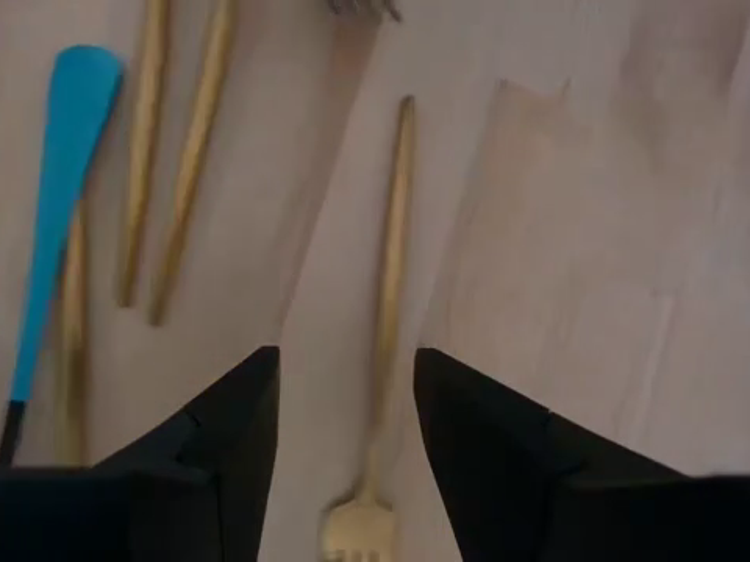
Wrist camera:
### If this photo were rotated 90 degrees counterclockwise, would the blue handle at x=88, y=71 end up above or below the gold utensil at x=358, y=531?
below

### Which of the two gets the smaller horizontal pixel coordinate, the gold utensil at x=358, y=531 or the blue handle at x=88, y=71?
the blue handle

